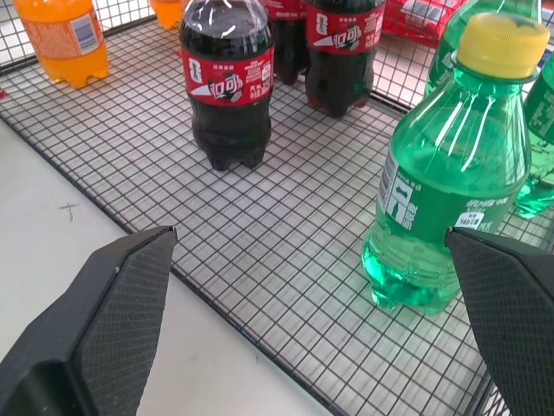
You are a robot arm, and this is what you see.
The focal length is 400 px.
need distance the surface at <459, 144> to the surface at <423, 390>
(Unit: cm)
13.5cm
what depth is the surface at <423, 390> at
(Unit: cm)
21.2cm
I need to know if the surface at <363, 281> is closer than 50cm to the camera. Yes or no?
yes
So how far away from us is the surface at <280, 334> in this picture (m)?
0.229m
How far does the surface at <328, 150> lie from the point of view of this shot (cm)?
33.7cm
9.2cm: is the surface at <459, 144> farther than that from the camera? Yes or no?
yes
